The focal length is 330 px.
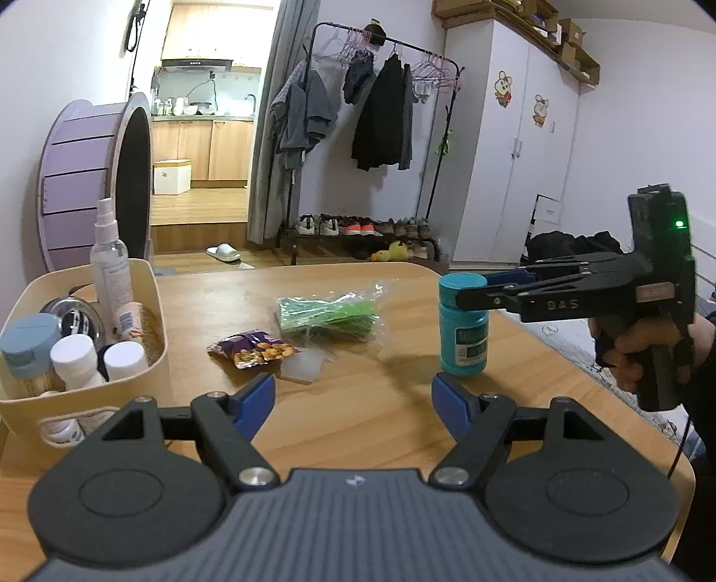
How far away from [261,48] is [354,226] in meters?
2.61

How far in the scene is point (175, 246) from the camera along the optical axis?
74.13 inches

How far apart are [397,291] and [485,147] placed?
6.185 feet

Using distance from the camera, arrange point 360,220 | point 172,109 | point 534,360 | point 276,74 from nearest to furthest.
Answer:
1. point 534,360
2. point 276,74
3. point 360,220
4. point 172,109

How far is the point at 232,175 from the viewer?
10.279 feet

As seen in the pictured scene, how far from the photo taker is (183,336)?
0.972ft

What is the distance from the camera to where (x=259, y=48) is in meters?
2.75

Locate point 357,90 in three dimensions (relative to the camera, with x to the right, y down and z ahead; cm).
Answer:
(1.6, -121.0, 165.3)

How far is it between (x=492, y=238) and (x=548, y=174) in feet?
2.54

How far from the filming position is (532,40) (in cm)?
158.7

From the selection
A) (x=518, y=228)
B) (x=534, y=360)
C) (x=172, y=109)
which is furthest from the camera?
(x=172, y=109)

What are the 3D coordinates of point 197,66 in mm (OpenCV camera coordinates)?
(-1699, -2517, 2628)

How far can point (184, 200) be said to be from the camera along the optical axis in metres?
2.49

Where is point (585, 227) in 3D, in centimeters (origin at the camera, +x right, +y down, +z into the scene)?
(191.0, -60.0, 224.0)

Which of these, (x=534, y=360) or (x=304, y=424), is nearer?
(x=304, y=424)

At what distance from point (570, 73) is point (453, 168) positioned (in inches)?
59.75

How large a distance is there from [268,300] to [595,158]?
2.89 m

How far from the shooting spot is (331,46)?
5.106 feet

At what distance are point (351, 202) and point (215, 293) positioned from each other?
1.94 metres

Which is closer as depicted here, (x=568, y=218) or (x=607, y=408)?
(x=607, y=408)

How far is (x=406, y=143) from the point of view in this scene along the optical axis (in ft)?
5.57

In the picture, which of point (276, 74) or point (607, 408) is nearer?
point (607, 408)

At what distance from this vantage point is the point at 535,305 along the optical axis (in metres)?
0.19
